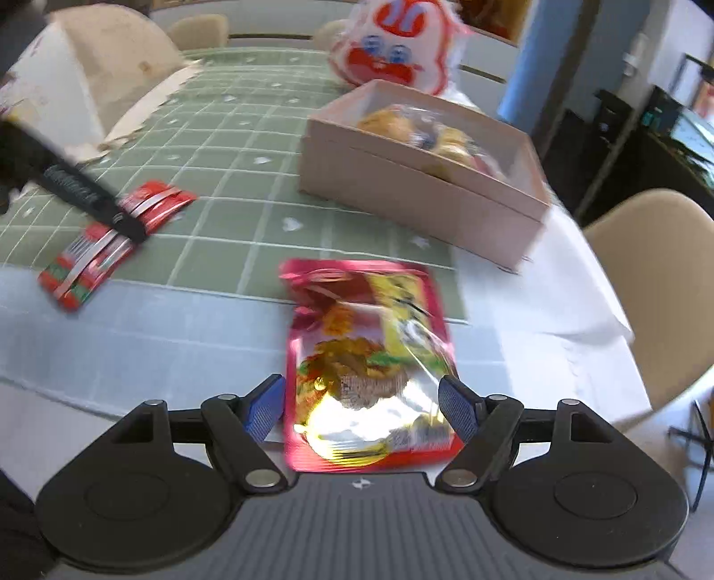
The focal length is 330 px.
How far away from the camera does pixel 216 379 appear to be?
0.526 feet

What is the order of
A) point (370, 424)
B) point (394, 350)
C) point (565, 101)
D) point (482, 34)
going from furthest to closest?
point (565, 101) → point (482, 34) → point (394, 350) → point (370, 424)

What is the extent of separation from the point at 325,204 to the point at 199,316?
0.138 metres

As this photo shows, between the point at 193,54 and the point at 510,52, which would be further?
the point at 510,52

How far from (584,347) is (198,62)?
845 mm

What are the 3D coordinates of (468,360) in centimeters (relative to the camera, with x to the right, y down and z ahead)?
(6.6, 3.6, 19.6)

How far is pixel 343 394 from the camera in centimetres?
15.3

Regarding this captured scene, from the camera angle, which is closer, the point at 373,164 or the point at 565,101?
the point at 373,164

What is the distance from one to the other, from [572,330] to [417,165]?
17.5 cm

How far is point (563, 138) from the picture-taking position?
1784 mm

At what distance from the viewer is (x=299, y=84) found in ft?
1.554

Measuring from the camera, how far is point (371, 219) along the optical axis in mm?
261

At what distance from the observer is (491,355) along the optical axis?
7.93 inches

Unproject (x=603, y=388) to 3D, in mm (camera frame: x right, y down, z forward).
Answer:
(181, 65, 195)

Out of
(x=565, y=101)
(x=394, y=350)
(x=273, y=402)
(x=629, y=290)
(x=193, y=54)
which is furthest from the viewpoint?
(x=565, y=101)

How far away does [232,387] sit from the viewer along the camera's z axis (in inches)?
6.29

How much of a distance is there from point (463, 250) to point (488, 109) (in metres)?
1.426

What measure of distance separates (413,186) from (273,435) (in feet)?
0.630

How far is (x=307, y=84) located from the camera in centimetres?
48.4

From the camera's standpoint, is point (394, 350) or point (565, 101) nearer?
point (394, 350)

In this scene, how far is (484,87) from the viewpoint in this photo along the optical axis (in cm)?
119.7

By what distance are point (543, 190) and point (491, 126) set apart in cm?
16.2

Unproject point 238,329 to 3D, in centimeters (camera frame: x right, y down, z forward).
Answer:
(-7.1, 1.6, 18.1)
